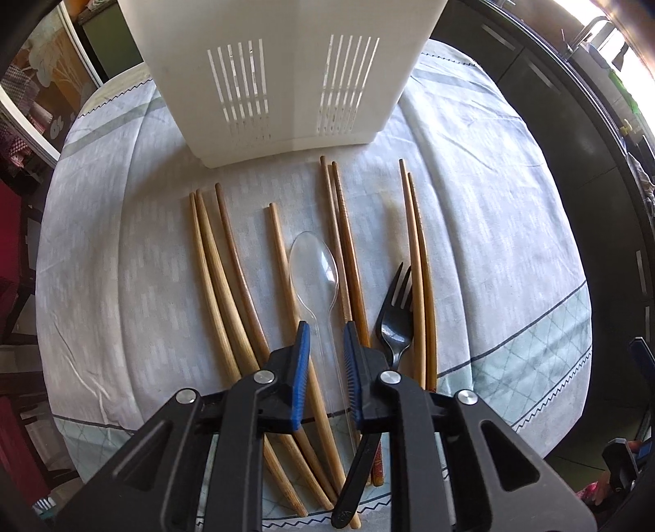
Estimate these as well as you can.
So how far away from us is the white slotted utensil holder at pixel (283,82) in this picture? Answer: 0.099 m
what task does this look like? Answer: It looks like picking up or sorting utensils, possibly into the white container.
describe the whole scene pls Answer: A two-jaw gripper with blue fingertips is over a table covered with a pale patterned cloth. Wooden chopsticks, a clear spoon and a black fork are laid out in front of a white slotted container. Dark kitchen cabinets are on the right and red chair seats on the left.
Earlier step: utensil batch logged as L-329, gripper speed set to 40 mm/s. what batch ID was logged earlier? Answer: The utensil batch was logged as L-329.
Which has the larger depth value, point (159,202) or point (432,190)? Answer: Point (432,190)
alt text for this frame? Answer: Robot gripper above chopsticks, a spoon and a fork on a cloth-covered table.
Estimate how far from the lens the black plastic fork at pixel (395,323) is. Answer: 0.147 m
